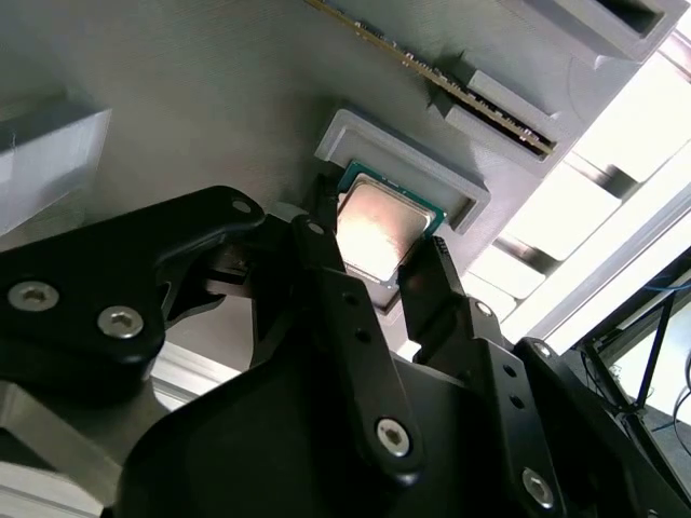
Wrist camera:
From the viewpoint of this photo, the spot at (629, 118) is 14.2 cm away.
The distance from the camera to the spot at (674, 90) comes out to 13.7 cm.
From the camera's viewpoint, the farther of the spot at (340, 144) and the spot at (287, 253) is the spot at (340, 144).
